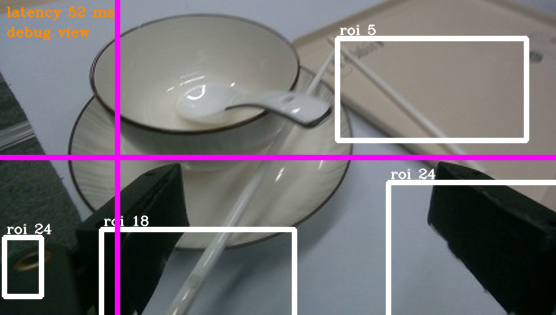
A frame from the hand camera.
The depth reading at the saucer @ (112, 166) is 185 millimeters.
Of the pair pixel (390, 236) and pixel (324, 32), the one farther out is pixel (324, 32).
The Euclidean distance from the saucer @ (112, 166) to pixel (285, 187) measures 114 millimeters.
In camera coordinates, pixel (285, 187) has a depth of 193 millimeters.
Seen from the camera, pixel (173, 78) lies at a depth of 202 millimeters.
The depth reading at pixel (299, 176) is 199 millimeters.
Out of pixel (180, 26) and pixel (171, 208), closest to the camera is pixel (171, 208).
